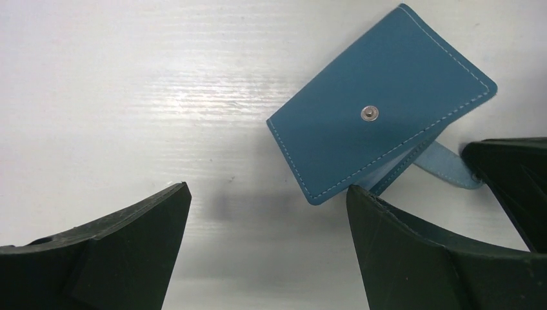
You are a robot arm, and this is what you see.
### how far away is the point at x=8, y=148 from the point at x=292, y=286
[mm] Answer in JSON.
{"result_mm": 216}

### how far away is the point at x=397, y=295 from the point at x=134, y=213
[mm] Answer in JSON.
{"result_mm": 92}

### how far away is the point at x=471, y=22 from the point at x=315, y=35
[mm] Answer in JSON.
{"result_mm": 105}

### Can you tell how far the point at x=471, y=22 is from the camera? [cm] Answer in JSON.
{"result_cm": 18.5}

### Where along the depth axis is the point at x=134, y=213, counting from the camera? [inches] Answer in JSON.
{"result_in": 3.9}

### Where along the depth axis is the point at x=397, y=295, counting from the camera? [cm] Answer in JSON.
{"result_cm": 8.5}

